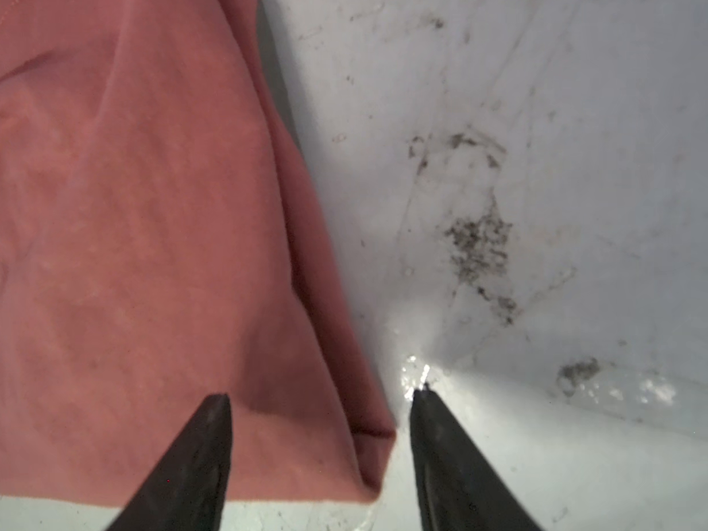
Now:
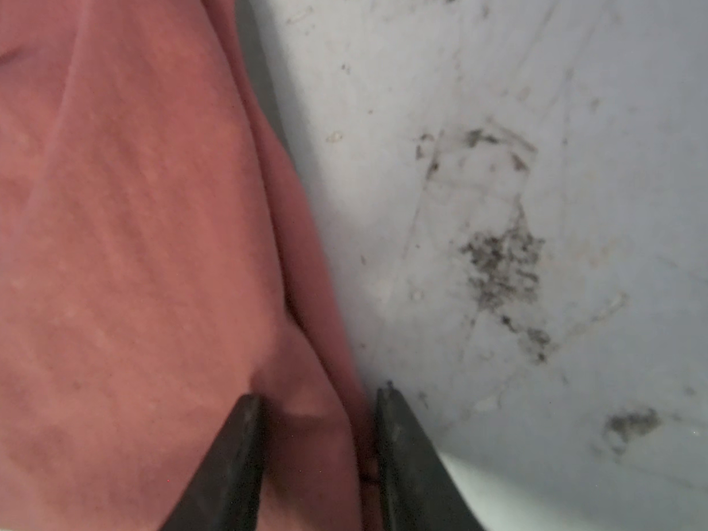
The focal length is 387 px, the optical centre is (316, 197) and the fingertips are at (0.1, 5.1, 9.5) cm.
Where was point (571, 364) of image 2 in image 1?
[532, 325]
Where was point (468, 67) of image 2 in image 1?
[452, 82]
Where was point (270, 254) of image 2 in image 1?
[281, 235]
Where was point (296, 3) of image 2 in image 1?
[307, 22]
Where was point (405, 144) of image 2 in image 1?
[400, 144]
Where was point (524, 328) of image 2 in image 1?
[495, 296]
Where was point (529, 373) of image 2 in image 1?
[499, 333]
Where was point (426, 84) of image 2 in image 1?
[417, 95]
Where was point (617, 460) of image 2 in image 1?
[567, 401]
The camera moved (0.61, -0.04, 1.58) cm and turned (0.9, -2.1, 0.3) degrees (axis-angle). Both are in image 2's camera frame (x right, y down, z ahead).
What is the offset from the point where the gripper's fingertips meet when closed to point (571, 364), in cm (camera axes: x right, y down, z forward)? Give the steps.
Same point in image 1: (532, 325)
Lens distortion: small
Corrected for the turn = (532, 325) rotated by (-0.9, 2.1, -0.3) degrees = (553, 333)
Disparity in y = 333 - 364 = -31 px
Pixels from centre = 333 - 197 = 136 px
Depth = (focal length * move down - pixels from centre * move ahead) / disparity = (387 * (-0.04) - 136 * 1.58) / (-31) = (-15.48 - 214.88) / (-31) = -230.36 / (-31) = 7.4 cm
Right of the camera ~ 4.9 cm
Down from the camera ~ 3.0 cm
From the fingertips = (right, down, depth) - fingertips = (4.9, 3.0, 7.4) - (0.1, 5.1, 9.5) = (4.8, -2.1, -2.1) cm
Is that point where the fingertips would close? no
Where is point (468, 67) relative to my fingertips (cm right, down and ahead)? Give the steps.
Same point in image 1: (452, 82)
Lens distortion: small, but non-square pixels can throw off triangulation
Depth by eye ~ 7.8 cm
Right of the camera ~ 3.1 cm
Down from the camera ~ -2.4 cm
From the fingertips = (right, down, depth) - fingertips = (3.1, -2.4, 7.8) - (0.1, 5.1, 9.5) = (3.0, -7.5, -1.7) cm
Is that point where the fingertips would close? no
